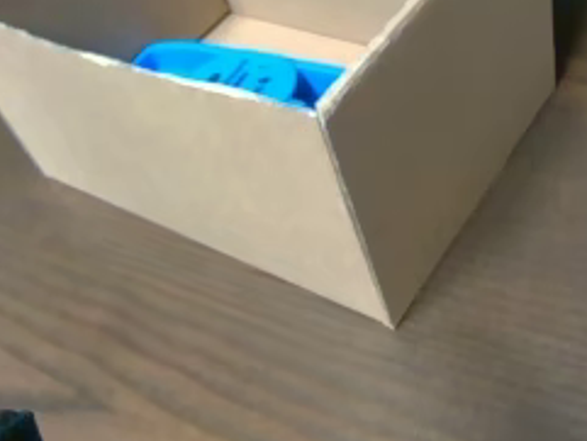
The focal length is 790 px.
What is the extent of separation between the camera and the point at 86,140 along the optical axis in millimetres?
317

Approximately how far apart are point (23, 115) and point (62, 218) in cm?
4.6

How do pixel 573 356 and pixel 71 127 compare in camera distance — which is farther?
pixel 71 127

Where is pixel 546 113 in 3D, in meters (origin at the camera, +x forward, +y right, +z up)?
(0.316, 0.105, 0.044)

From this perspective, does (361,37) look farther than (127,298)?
Yes

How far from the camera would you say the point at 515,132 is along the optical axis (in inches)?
11.95

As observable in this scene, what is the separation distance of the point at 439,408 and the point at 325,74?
0.493 feet

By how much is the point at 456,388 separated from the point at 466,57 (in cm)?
10.7

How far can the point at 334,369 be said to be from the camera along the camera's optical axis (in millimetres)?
266

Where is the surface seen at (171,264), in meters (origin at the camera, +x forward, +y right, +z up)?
(0.319, -0.046, -0.017)

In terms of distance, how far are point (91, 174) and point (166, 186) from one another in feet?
0.18

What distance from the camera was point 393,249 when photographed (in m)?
0.26

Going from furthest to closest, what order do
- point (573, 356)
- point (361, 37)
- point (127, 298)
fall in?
point (361, 37)
point (127, 298)
point (573, 356)

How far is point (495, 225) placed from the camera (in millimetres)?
286

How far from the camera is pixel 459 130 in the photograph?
265 mm

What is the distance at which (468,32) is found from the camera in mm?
247

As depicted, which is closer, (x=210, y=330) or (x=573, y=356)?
(x=573, y=356)

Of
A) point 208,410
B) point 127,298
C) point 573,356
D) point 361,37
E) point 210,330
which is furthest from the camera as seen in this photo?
point 361,37

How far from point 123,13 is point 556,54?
7.90 inches

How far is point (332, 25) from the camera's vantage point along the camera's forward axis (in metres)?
0.39

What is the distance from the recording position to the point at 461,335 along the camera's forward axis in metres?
0.26

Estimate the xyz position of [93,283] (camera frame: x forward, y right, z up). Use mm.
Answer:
(325, -76, -24)

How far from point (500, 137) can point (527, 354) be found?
0.288ft
